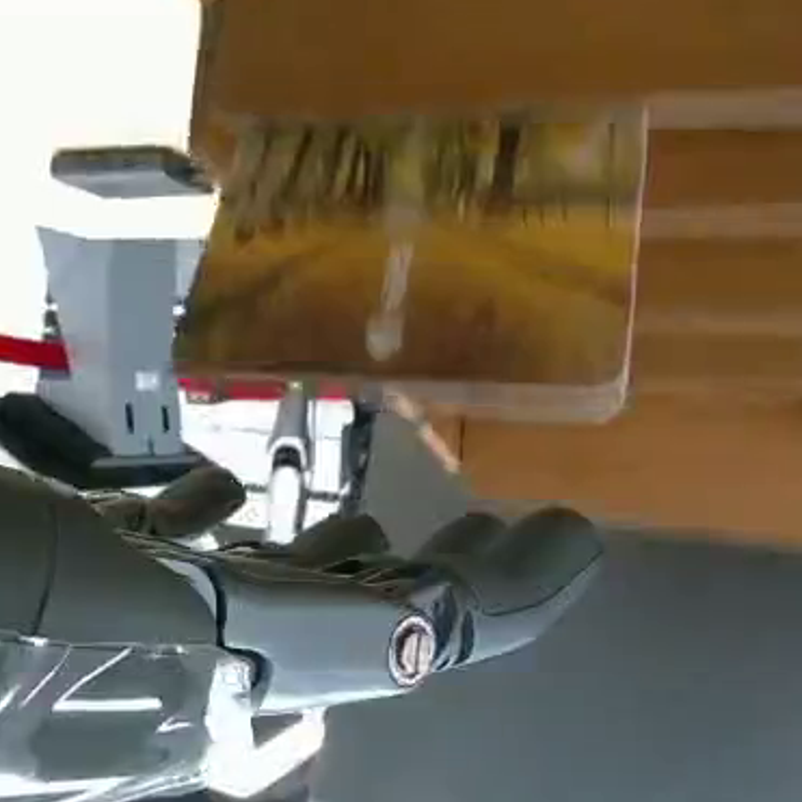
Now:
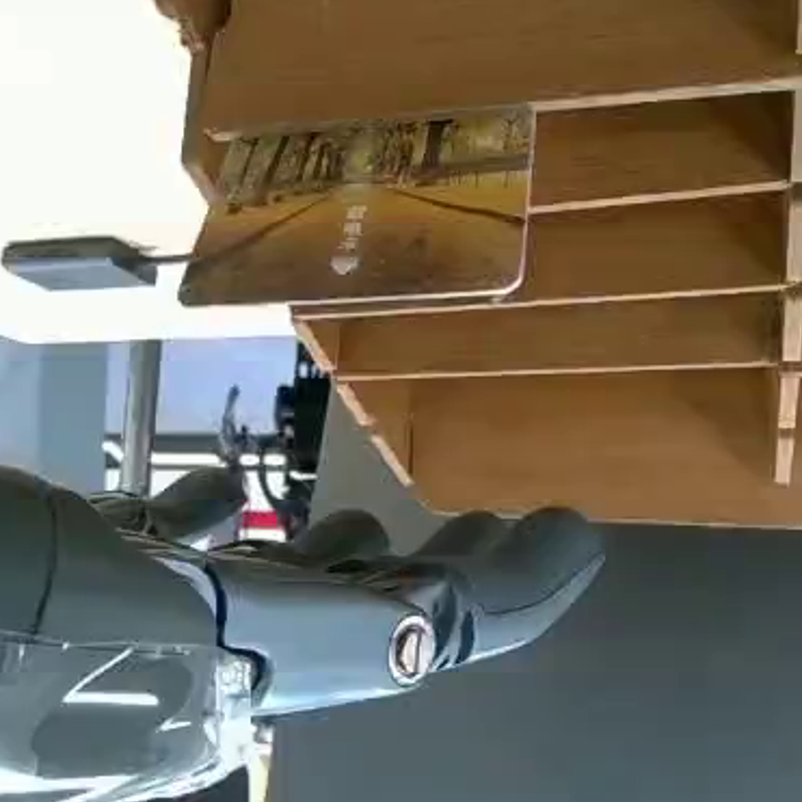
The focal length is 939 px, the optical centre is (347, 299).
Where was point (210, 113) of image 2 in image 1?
[218, 90]
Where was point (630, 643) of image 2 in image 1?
[708, 651]
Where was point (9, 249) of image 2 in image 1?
[58, 157]
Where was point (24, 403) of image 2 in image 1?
[95, 284]
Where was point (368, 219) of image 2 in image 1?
[417, 267]
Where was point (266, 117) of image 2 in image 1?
[290, 101]
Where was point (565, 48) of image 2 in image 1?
[706, 26]
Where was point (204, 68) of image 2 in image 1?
[215, 25]
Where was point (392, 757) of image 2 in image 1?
[437, 746]
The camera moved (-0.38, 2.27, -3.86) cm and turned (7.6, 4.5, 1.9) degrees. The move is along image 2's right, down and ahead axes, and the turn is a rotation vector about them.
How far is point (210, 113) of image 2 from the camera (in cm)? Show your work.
Same point in image 1: (218, 90)
Lens distortion: small
Corrected for the turn = (218, 90) rotated by (-7.6, -4.5, -1.9) degrees = (140, 221)
Parallax in y = 221 − 113 = 108 px
Pixels from centre = 221 − 299 = -78 px
Depth = (focal length × move down − pixels from centre × move ahead) ÷ parallax = (939 × 2.27 − (-78) × (-3.86)) ÷ 108 = (2131.53 − 301.08) ÷ 108 = 1830.45 ÷ 108 = 16.9 cm
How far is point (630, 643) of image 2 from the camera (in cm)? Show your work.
Same point in image 1: (708, 651)
Lens distortion: small
Corrected for the turn = (708, 651) rotated by (-7.6, -4.5, -1.9) degrees = (658, 777)
Parallax in y = 777 − 643 = 134 px
Pixels from centre = 777 − 299 = 478 px
Depth = (focal length × move down − pixels from centre × move ahead) ÷ parallax = (939 × 2.27 − 478 × (-3.86)) ÷ 134 = (2131.53 − (-1845.08)) ÷ 134 = 3976.61 ÷ 134 = 29.7 cm
